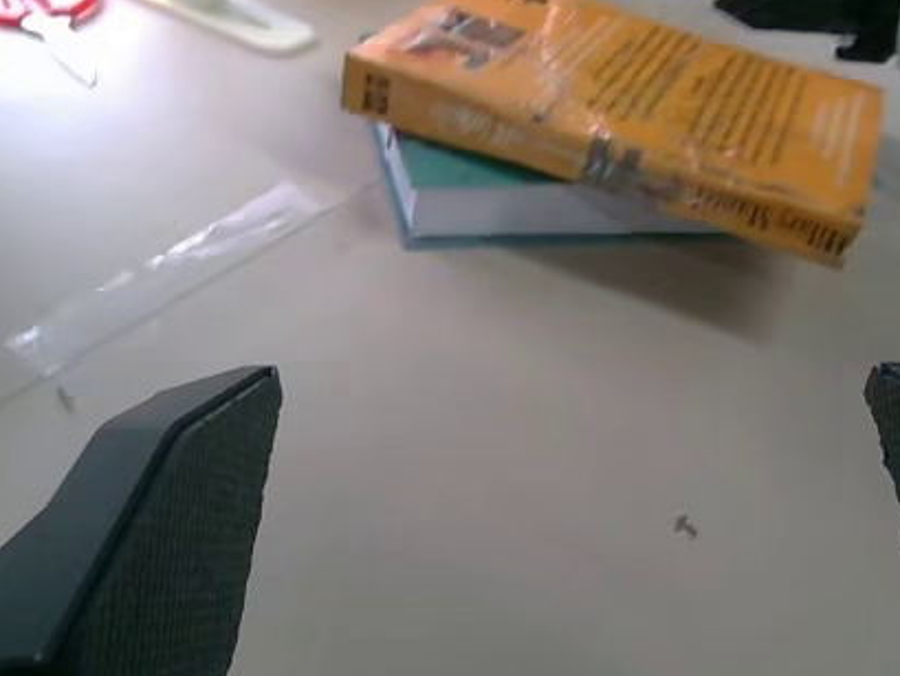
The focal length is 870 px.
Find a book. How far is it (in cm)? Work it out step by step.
Pixel: (562, 84)
Edges: (384, 29), (870, 181)
Size in the image = √((870 - 384)² + (181 - 29)²) = 509 px
Real size ≈ 22.2 cm
Distance from the camera = focal length × real size / size in the image = 870 × 22.2 / 509 = 37.9 cm
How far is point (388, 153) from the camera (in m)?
0.409
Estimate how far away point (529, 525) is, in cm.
28.0
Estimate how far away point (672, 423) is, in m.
0.328
